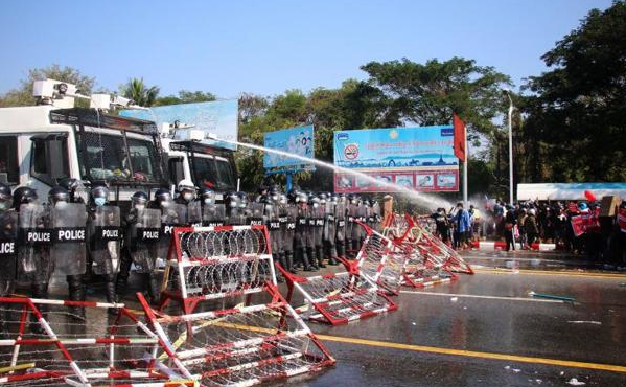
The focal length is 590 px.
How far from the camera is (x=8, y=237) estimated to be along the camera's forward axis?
658cm

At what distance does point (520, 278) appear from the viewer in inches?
504

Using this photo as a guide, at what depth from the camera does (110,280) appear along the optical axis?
8.61 m

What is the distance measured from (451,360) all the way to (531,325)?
2.25 metres

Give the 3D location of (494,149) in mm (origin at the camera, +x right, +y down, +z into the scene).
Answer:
(14578, -3562, 47337)

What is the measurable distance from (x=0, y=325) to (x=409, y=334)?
4.93 meters

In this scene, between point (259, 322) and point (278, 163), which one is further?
point (278, 163)

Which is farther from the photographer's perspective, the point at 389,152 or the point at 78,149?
the point at 389,152

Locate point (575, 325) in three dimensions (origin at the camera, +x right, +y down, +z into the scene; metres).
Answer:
(3.52, 1.77, 7.93)

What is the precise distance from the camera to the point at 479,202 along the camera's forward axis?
42.5 meters

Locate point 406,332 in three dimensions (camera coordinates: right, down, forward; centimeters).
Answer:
(118, 176, 749)

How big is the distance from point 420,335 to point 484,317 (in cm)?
158

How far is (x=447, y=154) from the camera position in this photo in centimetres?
2865

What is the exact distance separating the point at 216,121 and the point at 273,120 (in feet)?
55.6

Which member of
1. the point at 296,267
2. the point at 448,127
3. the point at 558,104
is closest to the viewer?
the point at 296,267

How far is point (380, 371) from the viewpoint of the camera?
228 inches

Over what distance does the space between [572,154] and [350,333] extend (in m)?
36.0

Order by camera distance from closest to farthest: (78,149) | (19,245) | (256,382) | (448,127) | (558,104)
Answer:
1. (256,382)
2. (19,245)
3. (78,149)
4. (448,127)
5. (558,104)

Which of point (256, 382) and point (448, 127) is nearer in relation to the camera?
point (256, 382)

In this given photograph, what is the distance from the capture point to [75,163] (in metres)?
9.98

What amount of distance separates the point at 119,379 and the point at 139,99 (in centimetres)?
4122

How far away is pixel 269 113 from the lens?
4928cm

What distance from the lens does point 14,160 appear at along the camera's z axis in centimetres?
1042
